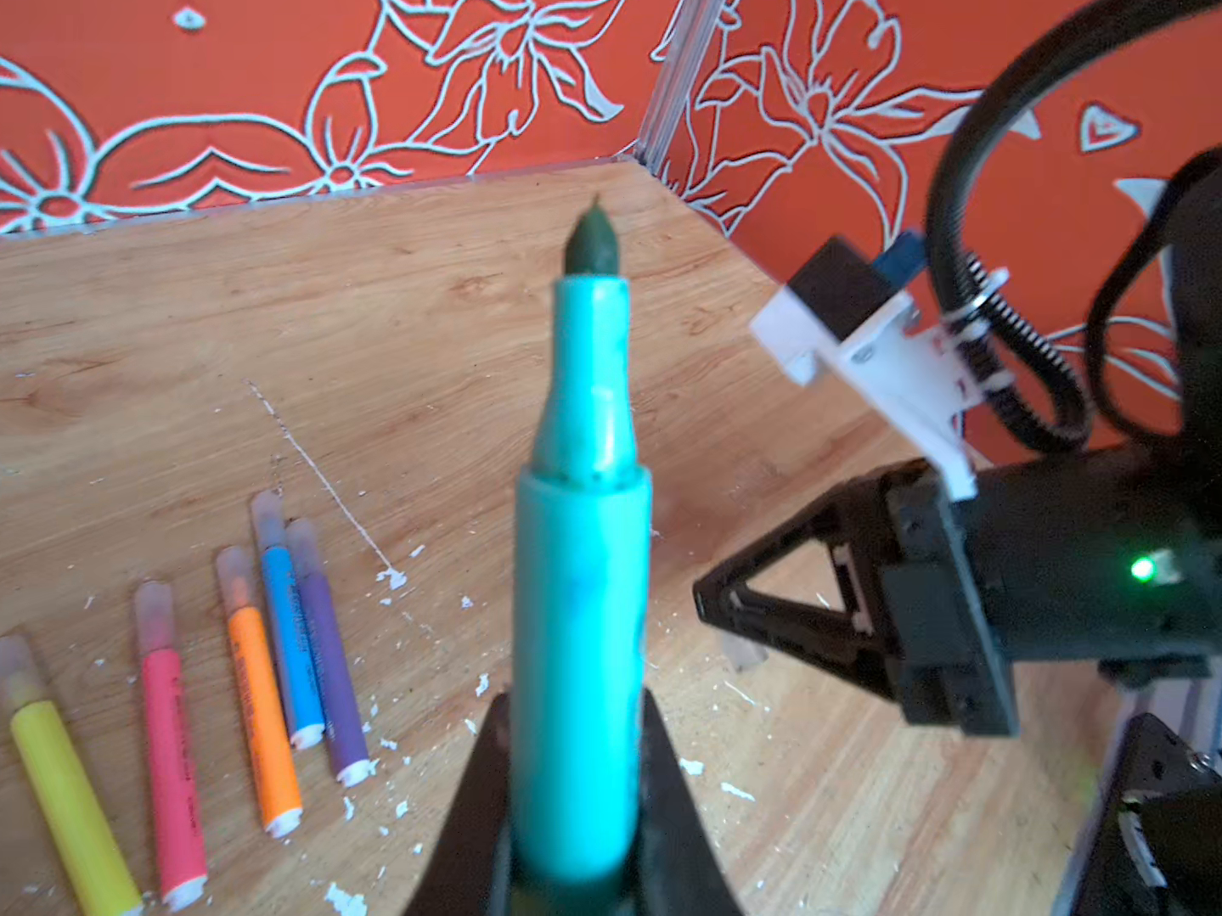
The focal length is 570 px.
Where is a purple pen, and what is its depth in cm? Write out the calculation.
Pixel: (334, 674)
Opposite edges: (293, 521), (356, 783)
Span in pixels = √((356 − 293)² + (783 − 521)²) = 269 px
Real span ≈ 13.5 cm
Distance from the camera = focal length × real span ÷ span in pixels = 570 × 13.5 ÷ 269 = 28.6 cm
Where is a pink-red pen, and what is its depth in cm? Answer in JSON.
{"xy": [172, 761], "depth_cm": 25.2}
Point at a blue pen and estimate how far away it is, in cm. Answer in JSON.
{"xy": [289, 638], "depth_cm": 29.2}
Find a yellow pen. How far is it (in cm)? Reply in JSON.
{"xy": [70, 787], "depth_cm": 23.8}
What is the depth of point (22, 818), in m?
0.237
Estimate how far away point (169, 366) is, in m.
0.392
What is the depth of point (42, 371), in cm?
36.5
